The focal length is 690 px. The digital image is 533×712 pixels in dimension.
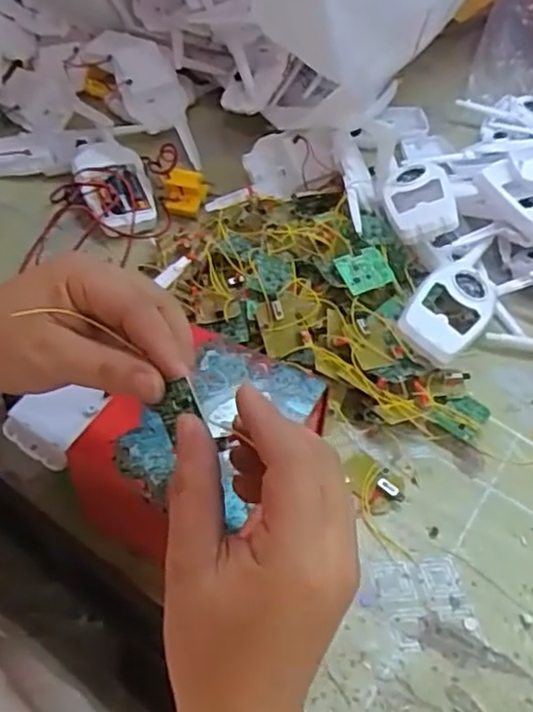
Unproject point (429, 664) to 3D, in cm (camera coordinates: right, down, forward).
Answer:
(9.3, 17.7, 40.0)

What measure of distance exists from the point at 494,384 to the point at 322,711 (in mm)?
271

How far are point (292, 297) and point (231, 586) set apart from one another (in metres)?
0.308

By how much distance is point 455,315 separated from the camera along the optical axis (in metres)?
0.570

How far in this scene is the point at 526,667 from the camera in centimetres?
40.2

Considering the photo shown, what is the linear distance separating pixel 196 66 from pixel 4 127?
0.220 m

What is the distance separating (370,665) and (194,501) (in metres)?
0.207

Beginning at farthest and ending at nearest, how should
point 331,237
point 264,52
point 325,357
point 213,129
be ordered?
point 213,129 → point 264,52 → point 331,237 → point 325,357

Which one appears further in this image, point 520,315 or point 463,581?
point 520,315

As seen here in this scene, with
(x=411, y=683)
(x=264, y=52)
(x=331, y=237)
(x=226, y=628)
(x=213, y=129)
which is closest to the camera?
(x=226, y=628)

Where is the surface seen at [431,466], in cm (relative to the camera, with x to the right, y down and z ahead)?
(11.6, 7.7, 48.5)

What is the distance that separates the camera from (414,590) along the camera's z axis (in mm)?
428

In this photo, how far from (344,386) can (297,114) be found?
0.296 metres

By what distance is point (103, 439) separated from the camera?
14.98 inches

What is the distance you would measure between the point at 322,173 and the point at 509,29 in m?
0.307

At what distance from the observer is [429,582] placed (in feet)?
1.418

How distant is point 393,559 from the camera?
17.35 inches

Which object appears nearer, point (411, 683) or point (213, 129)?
point (411, 683)

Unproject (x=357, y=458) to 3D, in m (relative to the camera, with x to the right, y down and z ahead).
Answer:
(0.064, 0.072, 0.483)

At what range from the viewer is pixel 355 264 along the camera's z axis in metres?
0.541

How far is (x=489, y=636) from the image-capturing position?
0.411 m

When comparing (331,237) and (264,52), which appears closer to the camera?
(331,237)

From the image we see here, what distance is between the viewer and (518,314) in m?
0.588
